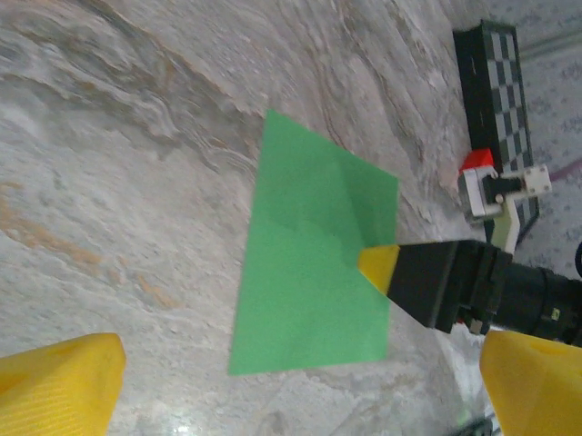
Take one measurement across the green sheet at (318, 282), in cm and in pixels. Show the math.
Real span ≈ 19.4 cm
Endpoints: (306, 367), (338, 147)
Span in pixels = sqrt((338 - 306)^2 + (367 - 147)^2) = 222 px
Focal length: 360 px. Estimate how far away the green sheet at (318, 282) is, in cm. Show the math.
Depth = focal length * real span / span in pixels = 360 * 19.4 / 222 = 31.5 cm
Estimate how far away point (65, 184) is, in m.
0.177
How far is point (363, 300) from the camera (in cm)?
34.9
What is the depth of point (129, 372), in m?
0.195
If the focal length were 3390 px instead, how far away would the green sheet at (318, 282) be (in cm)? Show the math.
Depth = focal length * real span / span in pixels = 3390 * 19.4 / 222 = 296.2 cm
